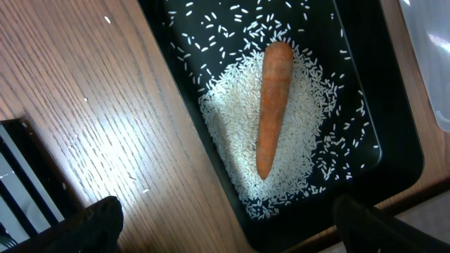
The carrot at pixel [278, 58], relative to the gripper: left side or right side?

Easy: right.

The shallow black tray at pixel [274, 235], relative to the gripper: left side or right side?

Easy: right.

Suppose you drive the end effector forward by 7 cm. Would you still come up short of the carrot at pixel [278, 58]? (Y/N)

Y

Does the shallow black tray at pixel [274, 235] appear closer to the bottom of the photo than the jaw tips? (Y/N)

Y.

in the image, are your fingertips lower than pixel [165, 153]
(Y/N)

Y.

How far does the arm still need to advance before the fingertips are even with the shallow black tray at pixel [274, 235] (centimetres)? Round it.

Approximately 9 cm.

